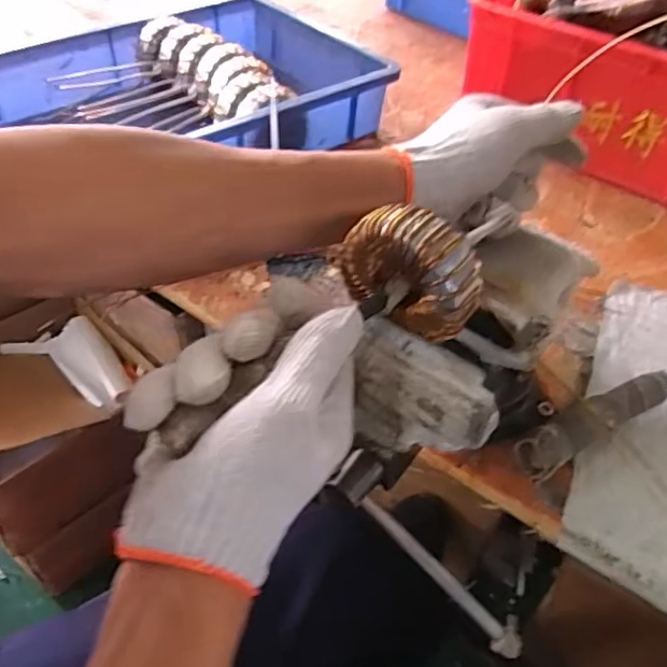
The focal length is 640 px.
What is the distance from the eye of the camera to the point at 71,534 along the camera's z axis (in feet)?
3.457

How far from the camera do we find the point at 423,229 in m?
0.326

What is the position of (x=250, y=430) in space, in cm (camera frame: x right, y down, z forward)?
(-3.5, 4.1, 27.0)

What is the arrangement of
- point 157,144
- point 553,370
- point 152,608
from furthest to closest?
point 553,370
point 157,144
point 152,608

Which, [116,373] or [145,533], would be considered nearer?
[145,533]

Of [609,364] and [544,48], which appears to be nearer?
[609,364]

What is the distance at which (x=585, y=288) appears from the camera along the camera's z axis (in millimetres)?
560

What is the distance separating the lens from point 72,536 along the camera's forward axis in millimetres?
1054

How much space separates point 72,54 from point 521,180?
1.884ft

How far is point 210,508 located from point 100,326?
93.2 cm

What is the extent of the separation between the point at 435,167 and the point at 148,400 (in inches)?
8.29

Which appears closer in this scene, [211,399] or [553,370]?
[211,399]

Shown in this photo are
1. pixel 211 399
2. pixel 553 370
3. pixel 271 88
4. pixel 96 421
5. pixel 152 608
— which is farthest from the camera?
pixel 96 421

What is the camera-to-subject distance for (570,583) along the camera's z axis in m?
0.878

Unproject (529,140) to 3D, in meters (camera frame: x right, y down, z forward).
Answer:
(0.118, -0.116, 0.386)

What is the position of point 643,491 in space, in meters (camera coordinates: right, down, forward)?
(0.209, 0.106, 0.436)

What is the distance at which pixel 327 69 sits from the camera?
775 millimetres

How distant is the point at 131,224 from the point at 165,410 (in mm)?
97

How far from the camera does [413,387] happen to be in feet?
1.102

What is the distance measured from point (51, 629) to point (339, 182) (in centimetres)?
39.7

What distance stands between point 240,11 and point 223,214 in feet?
1.987

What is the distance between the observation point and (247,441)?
0.268 m

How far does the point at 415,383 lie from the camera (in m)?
0.336
